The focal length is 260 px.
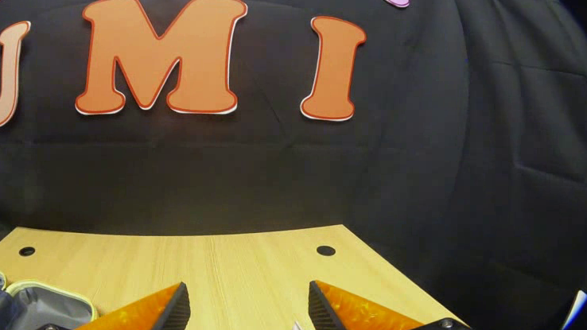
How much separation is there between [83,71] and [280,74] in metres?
0.43

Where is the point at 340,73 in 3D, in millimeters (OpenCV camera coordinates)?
(125, -253, 586)

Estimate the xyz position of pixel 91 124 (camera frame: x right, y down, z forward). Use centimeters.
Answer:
(-42.0, -10.5, 40.7)

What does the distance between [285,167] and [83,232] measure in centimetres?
59.5

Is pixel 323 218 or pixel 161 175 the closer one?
pixel 161 175

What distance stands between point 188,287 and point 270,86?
1.694 ft

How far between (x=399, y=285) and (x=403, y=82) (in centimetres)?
61.8

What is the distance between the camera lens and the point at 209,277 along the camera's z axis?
474 millimetres

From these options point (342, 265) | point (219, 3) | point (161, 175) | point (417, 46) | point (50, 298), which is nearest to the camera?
point (50, 298)

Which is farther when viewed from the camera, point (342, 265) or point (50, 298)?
point (342, 265)

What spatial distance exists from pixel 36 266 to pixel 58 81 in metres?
0.50

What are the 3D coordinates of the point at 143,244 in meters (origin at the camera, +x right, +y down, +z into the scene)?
(-0.376, 0.234, 0.539)

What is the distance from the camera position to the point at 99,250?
46.1cm

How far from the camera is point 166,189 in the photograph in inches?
21.22

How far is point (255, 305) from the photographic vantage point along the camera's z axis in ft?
1.36

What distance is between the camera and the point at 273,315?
395 mm

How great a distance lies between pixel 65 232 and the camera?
481 mm

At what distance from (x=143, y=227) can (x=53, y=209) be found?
271 millimetres

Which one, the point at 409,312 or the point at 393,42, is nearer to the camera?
the point at 409,312

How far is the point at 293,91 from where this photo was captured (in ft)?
1.83

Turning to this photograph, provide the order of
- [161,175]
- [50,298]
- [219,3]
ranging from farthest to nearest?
[161,175] > [219,3] > [50,298]

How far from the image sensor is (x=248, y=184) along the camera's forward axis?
61.4 cm

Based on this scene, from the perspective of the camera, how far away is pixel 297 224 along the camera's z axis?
73.1cm
